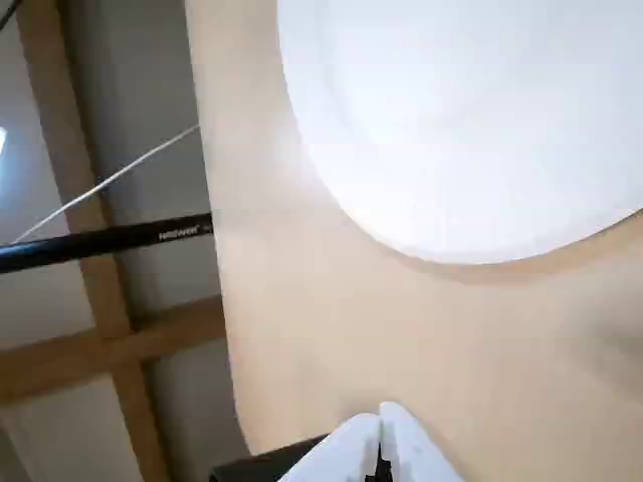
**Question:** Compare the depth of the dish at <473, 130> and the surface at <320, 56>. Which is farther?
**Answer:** surface at <320, 56>

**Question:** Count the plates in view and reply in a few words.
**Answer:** One plate

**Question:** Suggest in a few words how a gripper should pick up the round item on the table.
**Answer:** Pinch its rim gently, keep level

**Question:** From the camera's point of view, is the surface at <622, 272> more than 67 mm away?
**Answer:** yes

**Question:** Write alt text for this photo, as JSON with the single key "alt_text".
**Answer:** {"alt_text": "Tilted wrist-camera view of a white plate on a pale wooden table, with a black pole and wooden beams off to the left."}

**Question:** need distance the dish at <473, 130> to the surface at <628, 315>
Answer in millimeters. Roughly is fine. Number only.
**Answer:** 69

